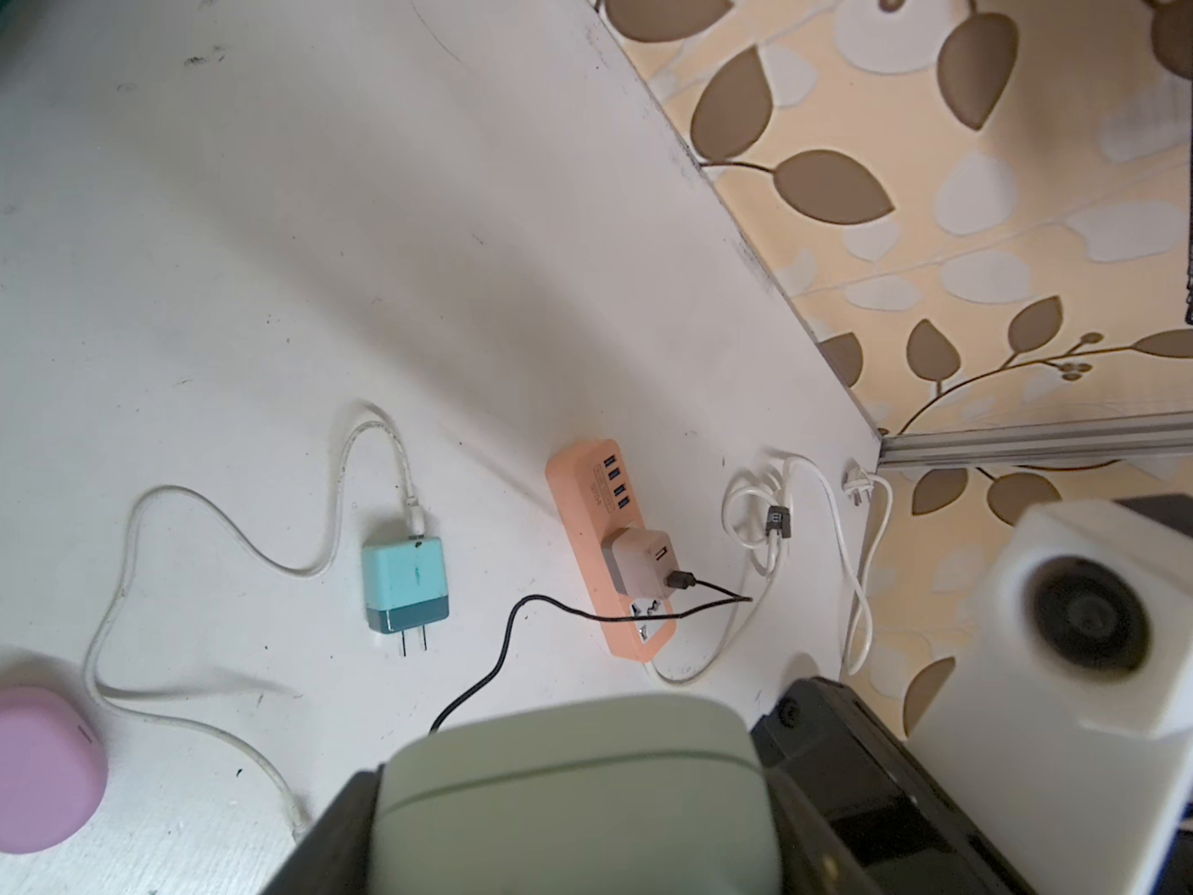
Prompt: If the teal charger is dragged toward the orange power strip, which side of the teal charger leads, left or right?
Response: right

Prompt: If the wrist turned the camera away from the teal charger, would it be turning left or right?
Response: right

